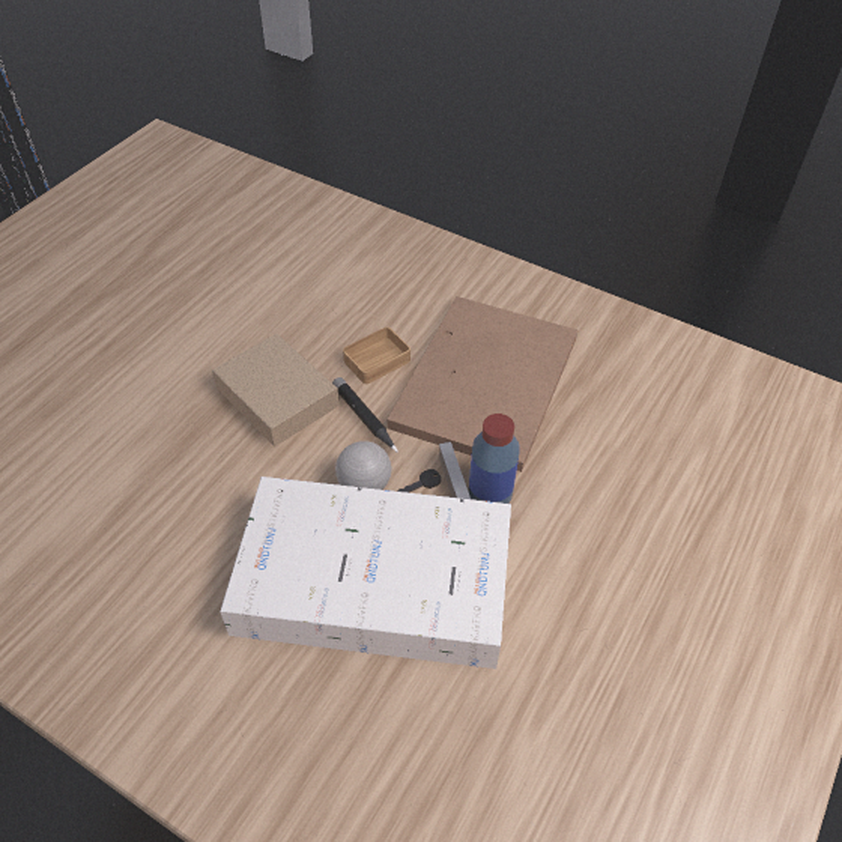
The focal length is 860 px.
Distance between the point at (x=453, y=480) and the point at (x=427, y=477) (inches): 1.4
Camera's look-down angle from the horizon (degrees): 50
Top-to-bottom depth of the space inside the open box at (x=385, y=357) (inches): 0.7
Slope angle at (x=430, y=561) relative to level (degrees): 0
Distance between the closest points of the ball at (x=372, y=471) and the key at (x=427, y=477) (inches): 0.6
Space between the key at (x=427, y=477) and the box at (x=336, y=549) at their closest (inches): 1.1
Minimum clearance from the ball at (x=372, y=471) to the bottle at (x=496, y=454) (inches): 3.1
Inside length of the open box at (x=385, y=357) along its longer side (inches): 2.5
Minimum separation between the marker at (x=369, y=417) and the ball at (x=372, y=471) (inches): 1.0
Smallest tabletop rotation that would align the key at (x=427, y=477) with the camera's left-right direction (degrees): 30
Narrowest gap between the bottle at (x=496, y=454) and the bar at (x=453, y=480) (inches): 0.2
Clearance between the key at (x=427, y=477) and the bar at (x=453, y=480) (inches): 0.2
